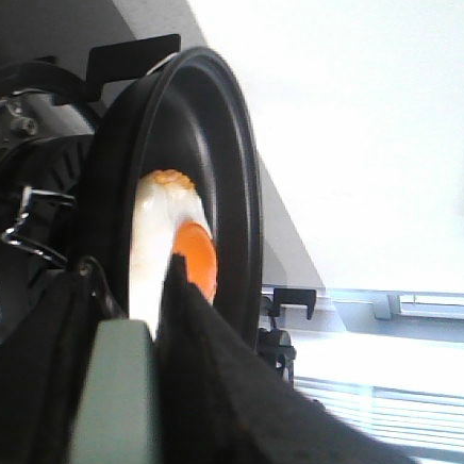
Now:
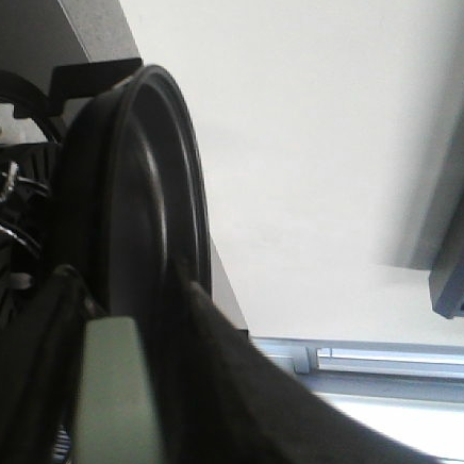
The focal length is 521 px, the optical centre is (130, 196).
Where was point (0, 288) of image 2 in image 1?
[36, 291]
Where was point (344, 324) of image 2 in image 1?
[426, 276]
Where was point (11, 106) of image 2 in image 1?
[47, 96]
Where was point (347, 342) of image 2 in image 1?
[429, 293]
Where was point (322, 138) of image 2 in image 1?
[398, 89]
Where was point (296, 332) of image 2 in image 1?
[373, 284]
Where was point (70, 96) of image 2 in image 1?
[108, 80]
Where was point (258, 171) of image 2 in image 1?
[326, 126]
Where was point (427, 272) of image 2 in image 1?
out of view
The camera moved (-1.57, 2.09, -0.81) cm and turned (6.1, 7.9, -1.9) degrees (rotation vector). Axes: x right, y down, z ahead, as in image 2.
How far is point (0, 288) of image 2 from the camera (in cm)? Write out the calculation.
Same point in image 1: (36, 291)
Lens distortion: small
Corrected for the turn = (36, 291) rotated by (-6.1, -7.9, 1.9) degrees = (-48, 350)
Parallax in y = 350 - 288 = 62 px
Pixels from centre = 350 - 196 = 154 px
Depth = (focal length * move down - pixels from centre * move ahead) / parallax = (521 * 2.09 - 154 * (-0.81)) / 62 = (1088.89 - (-124.74)) / 62 = 1213.63 / 62 = 19.6 cm
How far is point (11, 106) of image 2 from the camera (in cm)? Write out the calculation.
Same point in image 1: (47, 96)
Lens distortion: small
Corrected for the turn = (47, 96) rotated by (-6.1, -7.9, 1.9) degrees = (-24, 146)
Parallax in y = 146 - 106 = 40 px
Pixels from centre = 146 - 196 = -50 px
Depth = (focal length * move down - pixels from centre * move ahead) / parallax = (521 * 2.09 - (-50) * (-0.81)) / 40 = (1088.89 - 40.5) / 40 = 1048.39 / 40 = 26.2 cm
